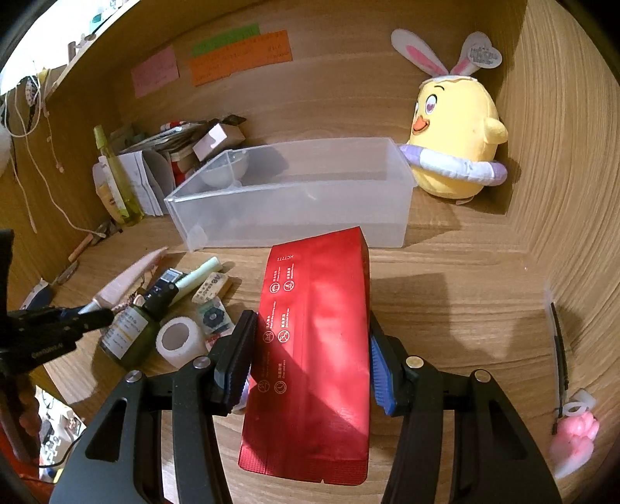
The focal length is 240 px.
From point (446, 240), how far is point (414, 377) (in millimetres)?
206

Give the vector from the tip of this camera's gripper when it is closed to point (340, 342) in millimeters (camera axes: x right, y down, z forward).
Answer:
(13, -2, -36)

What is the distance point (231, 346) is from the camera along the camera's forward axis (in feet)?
0.284

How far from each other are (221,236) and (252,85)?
298 millimetres

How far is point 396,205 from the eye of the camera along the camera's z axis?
0.197m

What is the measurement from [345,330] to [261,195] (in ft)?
0.511

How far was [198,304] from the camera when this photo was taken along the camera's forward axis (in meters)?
0.197

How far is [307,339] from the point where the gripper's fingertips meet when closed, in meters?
0.031

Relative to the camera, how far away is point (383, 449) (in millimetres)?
100

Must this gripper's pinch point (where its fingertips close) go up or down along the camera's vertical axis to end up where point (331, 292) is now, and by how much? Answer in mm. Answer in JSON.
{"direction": "up", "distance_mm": 20}

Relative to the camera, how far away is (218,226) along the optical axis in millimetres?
247

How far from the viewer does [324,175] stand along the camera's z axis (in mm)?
344

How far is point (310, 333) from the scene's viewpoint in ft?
0.328

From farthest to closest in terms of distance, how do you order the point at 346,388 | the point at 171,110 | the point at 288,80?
the point at 171,110, the point at 288,80, the point at 346,388

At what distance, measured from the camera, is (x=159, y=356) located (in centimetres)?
16.6

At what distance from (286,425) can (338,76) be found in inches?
17.16

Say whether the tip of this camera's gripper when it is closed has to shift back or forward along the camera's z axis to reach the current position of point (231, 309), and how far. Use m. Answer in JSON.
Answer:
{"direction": "forward", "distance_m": 0.072}

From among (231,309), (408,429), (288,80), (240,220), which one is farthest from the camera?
(288,80)

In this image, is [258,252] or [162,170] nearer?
[258,252]

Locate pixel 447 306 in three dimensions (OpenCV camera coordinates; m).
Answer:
(0.116, 0.040, 0.169)

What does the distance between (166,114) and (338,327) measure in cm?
55.6

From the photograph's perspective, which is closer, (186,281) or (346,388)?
(346,388)

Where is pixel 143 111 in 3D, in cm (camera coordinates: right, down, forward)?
(-38.2, -34.2, 38.9)

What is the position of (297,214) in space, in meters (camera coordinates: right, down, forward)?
(-0.008, -0.039, 0.222)

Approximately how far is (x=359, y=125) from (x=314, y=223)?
25.2 centimetres

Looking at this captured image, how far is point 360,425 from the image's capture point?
0.070 meters

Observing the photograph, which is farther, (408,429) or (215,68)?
(215,68)
